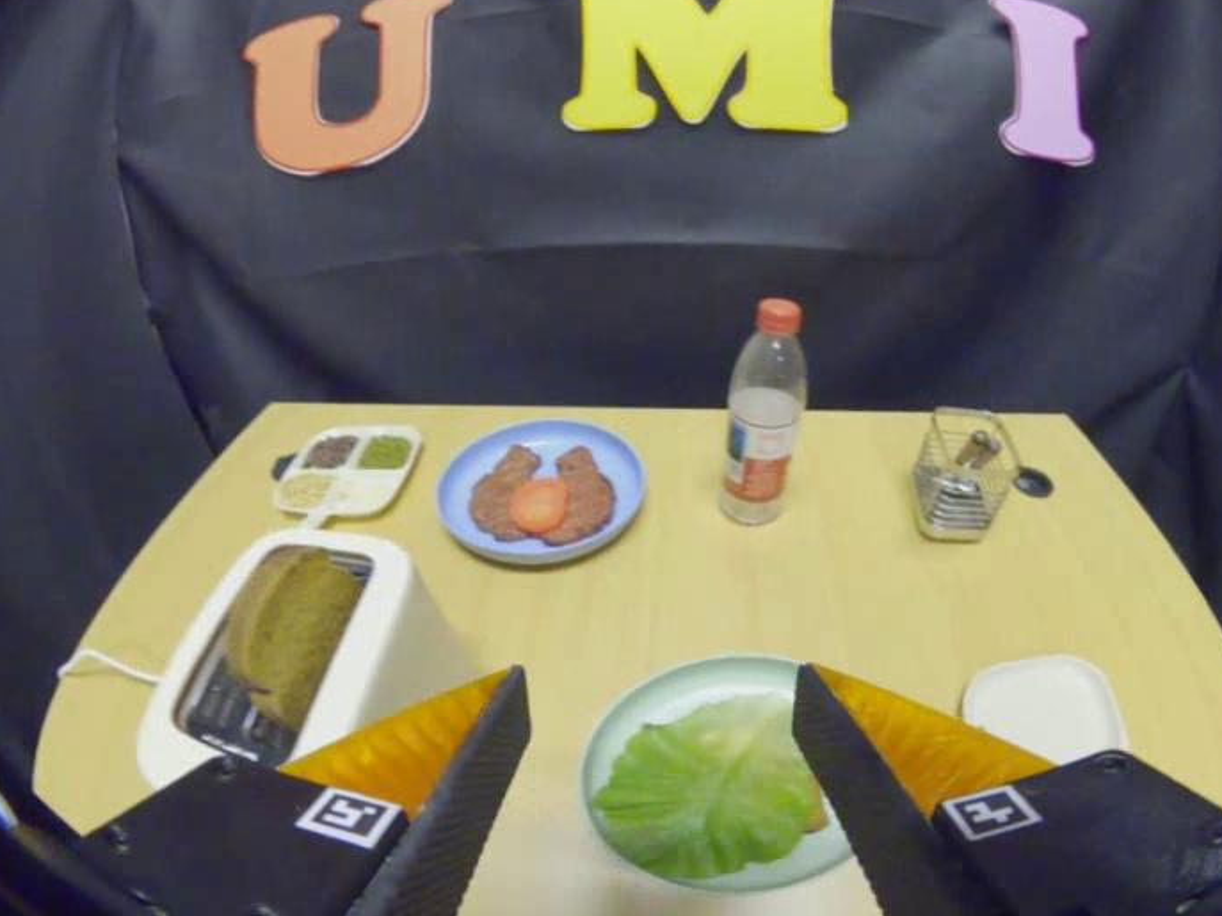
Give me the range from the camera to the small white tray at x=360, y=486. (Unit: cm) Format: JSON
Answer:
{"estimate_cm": 54.0}
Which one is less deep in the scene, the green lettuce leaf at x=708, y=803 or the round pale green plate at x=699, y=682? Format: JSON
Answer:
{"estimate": "green lettuce leaf"}
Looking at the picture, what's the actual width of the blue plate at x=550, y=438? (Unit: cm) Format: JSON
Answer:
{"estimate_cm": 21.0}
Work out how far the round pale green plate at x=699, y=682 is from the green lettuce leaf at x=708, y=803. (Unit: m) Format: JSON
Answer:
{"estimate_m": 0.110}
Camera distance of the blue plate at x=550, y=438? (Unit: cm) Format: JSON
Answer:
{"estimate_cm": 62.7}
